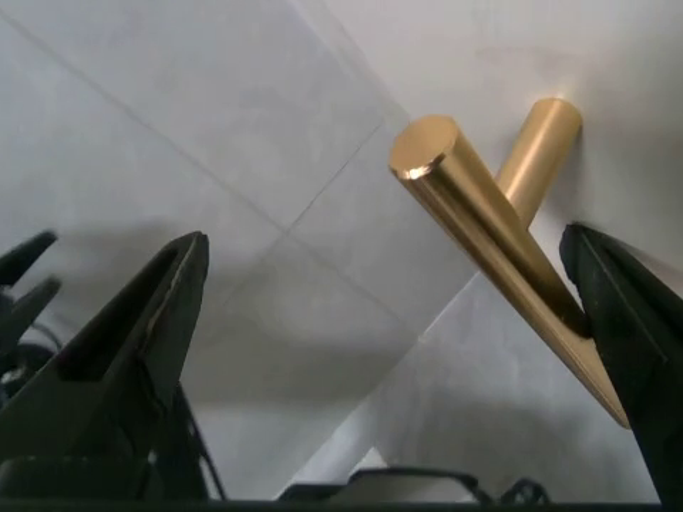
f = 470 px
viewer distance to point (x=359, y=204) (metres)	0.68
Distance (point (x=619, y=455), point (x=373, y=235)) (metres)	0.45
point (x=619, y=455) depth value (metres)	0.61
camera-to-point (x=185, y=87) distance (metres)	0.52
front-most of point (x=530, y=396), point (x=81, y=174)	point (x=81, y=174)
